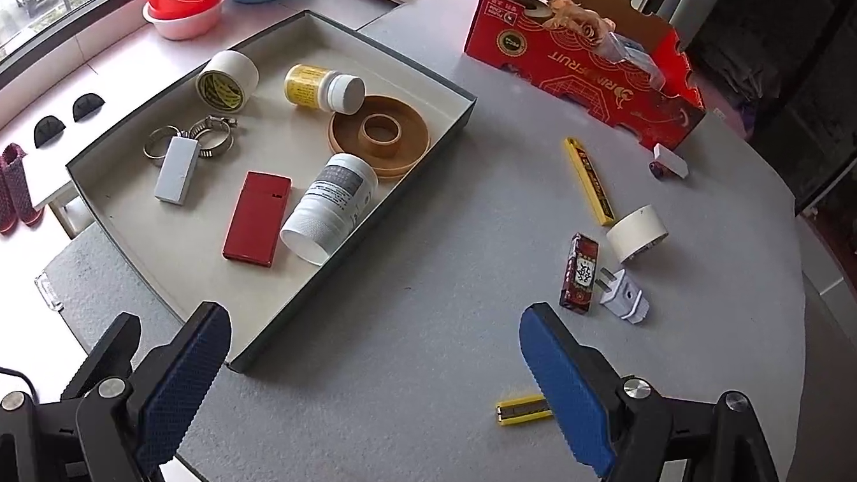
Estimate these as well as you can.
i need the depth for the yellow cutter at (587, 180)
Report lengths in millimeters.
About 333 mm.
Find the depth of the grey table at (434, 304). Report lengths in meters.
I'd estimate 0.258 m.
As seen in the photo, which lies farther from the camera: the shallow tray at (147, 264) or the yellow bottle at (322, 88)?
I think the yellow bottle.
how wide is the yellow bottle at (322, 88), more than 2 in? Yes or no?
no
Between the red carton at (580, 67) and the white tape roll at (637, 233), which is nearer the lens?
Closer: the white tape roll
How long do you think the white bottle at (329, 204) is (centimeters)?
About 7.5 cm, I think.
